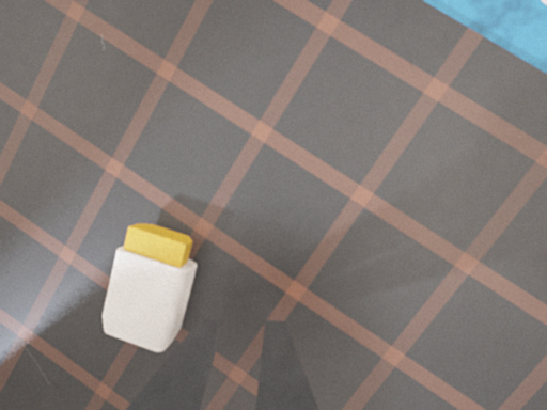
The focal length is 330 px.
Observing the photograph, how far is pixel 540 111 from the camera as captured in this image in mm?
107

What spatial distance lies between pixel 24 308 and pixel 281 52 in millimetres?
152

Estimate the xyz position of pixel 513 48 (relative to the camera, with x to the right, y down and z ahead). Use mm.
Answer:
(79, -52, 109)

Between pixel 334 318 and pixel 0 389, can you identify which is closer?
pixel 334 318

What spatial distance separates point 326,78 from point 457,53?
43mm

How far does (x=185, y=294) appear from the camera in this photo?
0.405 ft

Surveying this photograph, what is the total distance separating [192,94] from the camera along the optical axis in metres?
0.123

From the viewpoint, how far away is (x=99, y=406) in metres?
0.143

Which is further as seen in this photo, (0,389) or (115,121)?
(0,389)

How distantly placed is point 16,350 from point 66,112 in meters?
0.108

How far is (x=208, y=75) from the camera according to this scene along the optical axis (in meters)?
0.122

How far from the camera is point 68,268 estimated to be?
139mm

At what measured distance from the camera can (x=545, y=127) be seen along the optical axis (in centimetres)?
10.8

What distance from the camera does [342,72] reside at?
0.115 metres

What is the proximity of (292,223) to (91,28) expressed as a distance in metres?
0.108

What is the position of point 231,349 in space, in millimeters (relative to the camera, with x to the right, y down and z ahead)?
(-17, 58, 132)
